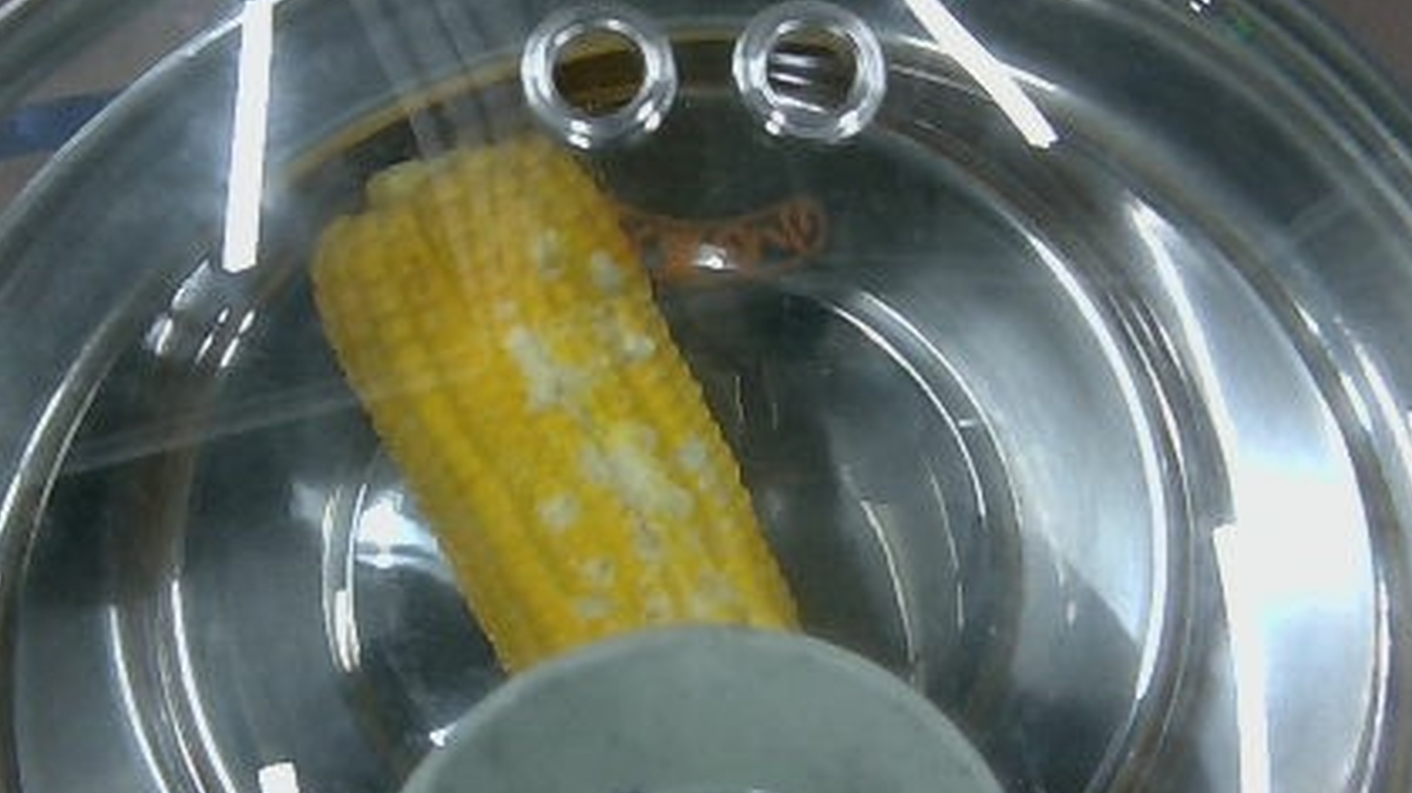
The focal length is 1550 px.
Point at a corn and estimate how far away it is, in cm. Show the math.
Pixel: (492, 317)
Edge pixels: (412, 482), (680, 356)
Span in pixels = √((680 − 412)² + (482 − 356)²) = 296 px
Actual span ≈ 4.8 cm
Depth = focal length × actual span / span in pixels = 1550 × 4.8 / 296 = 25.1 cm
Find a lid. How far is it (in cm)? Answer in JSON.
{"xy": [596, 210], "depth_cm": 24.0}
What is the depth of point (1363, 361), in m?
0.20
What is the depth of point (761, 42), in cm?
20.5
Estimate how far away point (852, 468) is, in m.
0.28
